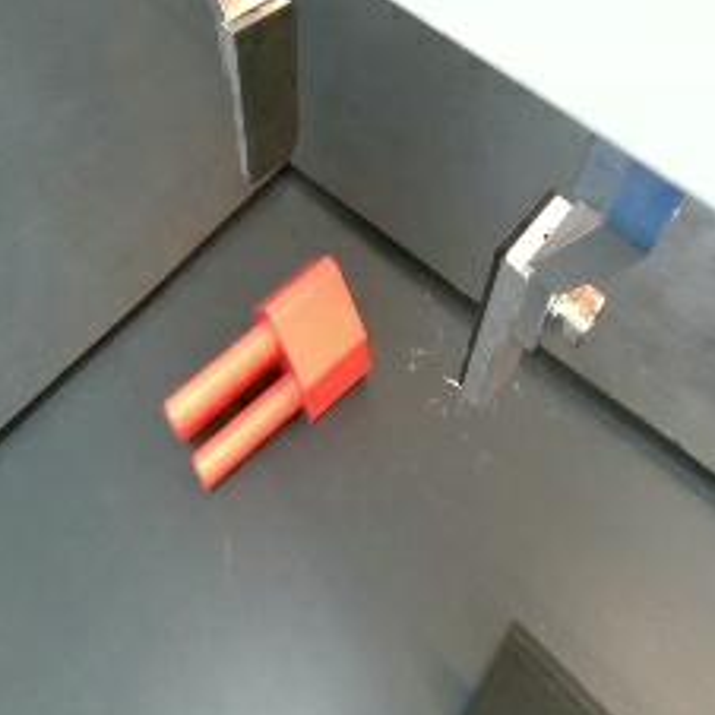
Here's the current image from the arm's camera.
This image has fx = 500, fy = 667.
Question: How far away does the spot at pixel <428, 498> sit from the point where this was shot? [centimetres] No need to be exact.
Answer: 25 cm

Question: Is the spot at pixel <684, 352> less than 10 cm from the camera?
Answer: No

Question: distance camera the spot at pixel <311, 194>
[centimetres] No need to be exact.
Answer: 36 cm

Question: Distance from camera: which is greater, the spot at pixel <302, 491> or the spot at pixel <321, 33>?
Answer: The spot at pixel <321, 33>

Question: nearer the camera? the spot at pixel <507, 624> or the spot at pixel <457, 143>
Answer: The spot at pixel <507, 624>

